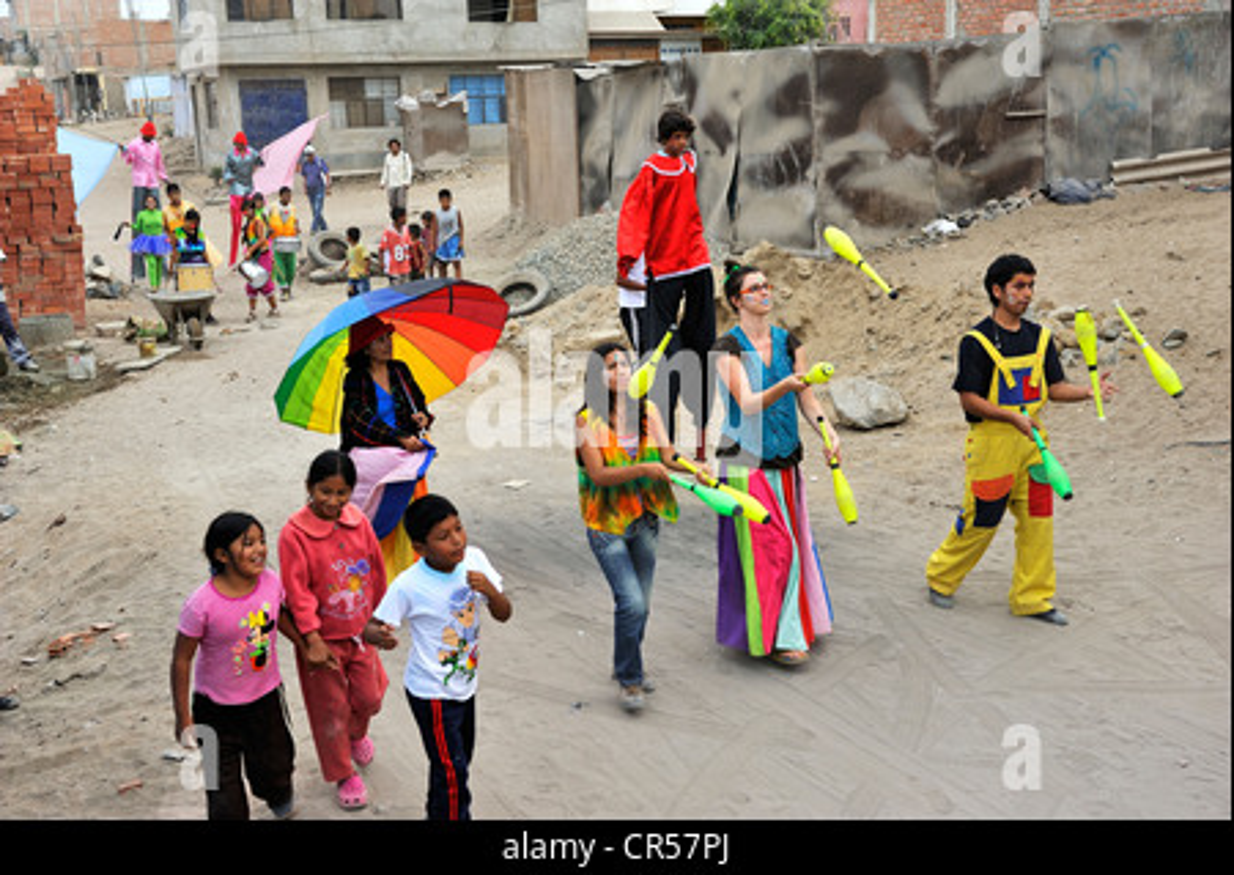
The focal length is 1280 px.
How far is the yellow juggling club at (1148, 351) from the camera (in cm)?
449.4
